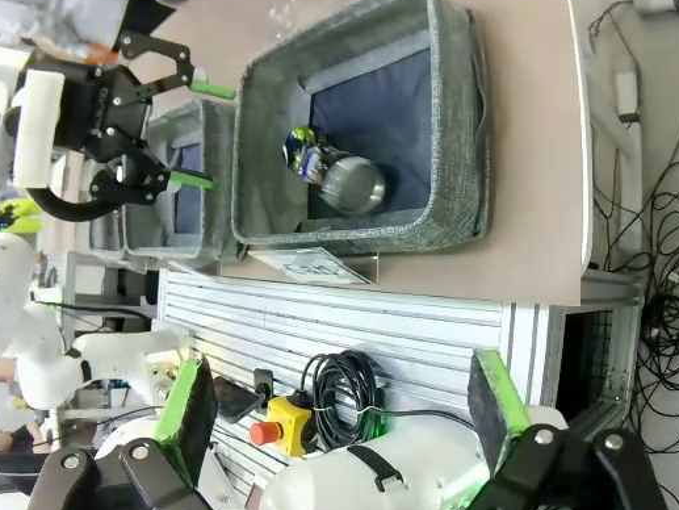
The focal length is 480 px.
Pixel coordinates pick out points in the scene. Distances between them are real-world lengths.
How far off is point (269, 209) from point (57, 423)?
89.1 inches
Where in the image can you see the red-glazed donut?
red-glazed donut not found
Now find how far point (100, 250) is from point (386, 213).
31.6 inches
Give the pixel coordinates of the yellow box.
(279, 419)
